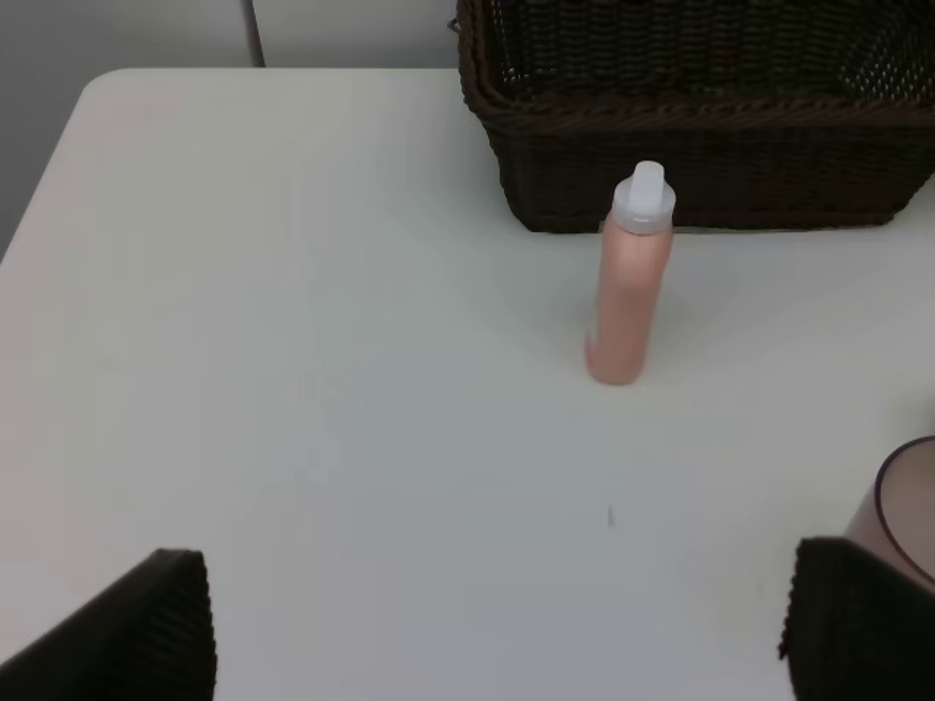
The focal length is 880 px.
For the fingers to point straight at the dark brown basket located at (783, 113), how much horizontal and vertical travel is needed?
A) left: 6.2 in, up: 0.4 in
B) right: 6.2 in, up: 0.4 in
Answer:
B
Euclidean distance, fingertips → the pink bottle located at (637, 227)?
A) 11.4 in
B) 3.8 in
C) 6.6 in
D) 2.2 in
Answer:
A
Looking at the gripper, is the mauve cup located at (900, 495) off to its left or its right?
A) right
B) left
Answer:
A
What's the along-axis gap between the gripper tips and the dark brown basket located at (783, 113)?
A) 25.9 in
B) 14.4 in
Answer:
B
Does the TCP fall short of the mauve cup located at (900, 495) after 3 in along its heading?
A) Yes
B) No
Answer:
A
